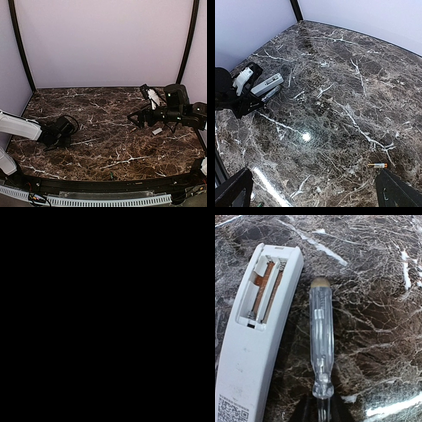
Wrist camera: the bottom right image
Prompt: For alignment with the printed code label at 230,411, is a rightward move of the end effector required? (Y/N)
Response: N.

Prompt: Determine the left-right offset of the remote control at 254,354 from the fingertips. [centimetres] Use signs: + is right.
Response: -4.1

